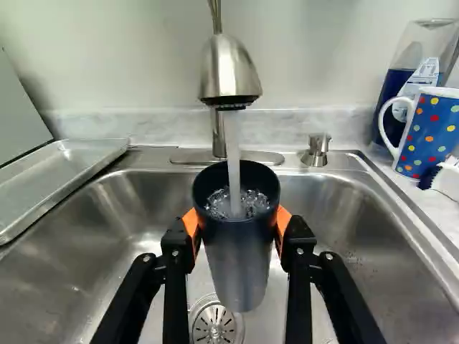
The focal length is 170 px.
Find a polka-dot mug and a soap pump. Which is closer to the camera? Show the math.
Polka-dot mug: pixel (432, 133), depth ≈ 26.0 cm
Soap pump: pixel (316, 150), depth ≈ 33.9 cm
Depths: 26.0 < 33.9
Answer: polka-dot mug
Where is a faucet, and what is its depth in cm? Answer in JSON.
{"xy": [227, 71], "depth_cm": 12.2}
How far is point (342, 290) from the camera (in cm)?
9.6
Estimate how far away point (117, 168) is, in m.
0.369
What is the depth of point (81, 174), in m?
0.306
